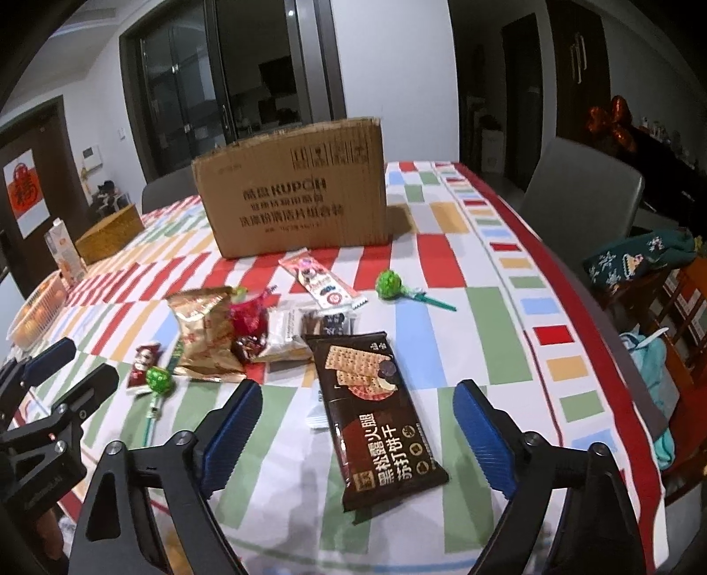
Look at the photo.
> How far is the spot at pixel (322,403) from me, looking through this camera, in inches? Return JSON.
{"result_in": 6.8}
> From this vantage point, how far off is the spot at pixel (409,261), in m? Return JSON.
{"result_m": 0.302}
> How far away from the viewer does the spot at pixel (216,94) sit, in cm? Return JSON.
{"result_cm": 114.2}
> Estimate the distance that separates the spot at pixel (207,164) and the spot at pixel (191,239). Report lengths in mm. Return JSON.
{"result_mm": 250}
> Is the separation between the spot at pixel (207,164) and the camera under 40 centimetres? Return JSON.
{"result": true}
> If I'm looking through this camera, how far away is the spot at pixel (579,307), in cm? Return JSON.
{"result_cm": 21.3}
